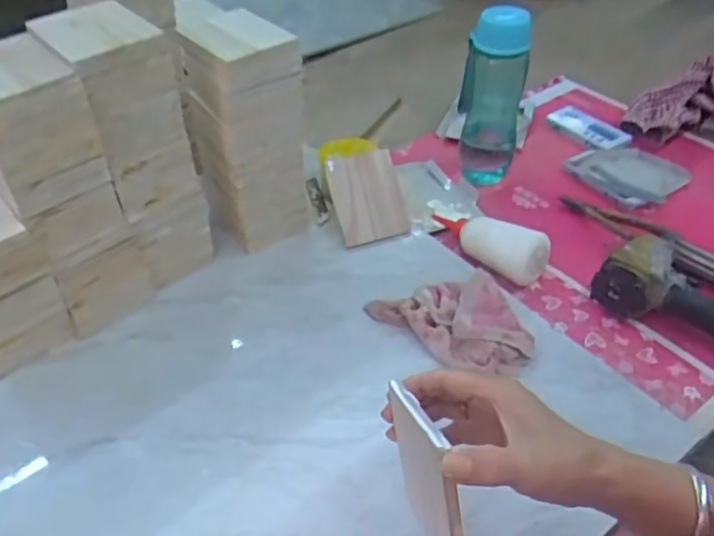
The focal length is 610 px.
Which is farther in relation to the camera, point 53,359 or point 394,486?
point 53,359

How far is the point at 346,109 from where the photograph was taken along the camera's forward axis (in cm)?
104.9

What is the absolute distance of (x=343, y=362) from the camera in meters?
0.639

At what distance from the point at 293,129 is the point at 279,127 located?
0.020 m

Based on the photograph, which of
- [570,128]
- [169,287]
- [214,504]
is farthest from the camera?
[570,128]

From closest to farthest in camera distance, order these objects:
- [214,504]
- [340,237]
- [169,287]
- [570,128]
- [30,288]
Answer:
1. [214,504]
2. [30,288]
3. [169,287]
4. [340,237]
5. [570,128]

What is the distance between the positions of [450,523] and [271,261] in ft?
1.405

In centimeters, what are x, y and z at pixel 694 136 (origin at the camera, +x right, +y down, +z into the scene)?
(53.5, -20.9, 99.1)

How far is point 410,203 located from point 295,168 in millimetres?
197

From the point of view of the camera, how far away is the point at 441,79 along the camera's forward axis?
1207 millimetres

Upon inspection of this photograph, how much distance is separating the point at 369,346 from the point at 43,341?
339 mm

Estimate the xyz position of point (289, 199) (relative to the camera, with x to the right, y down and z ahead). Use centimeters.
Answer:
(-8.3, -8.3, 74.1)

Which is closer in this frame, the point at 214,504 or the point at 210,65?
the point at 214,504

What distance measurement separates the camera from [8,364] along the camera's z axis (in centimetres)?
60.5

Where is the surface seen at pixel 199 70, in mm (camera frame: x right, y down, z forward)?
(-170, -213, 653)

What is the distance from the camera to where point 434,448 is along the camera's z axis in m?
0.371

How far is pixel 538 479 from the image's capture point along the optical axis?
0.367m

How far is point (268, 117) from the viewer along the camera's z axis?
0.657 meters

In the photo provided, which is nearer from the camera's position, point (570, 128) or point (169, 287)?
point (169, 287)

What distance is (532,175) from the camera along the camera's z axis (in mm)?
906

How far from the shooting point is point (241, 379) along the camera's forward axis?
0.619m

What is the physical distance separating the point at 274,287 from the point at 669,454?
1.422ft

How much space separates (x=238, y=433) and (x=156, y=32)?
375 mm
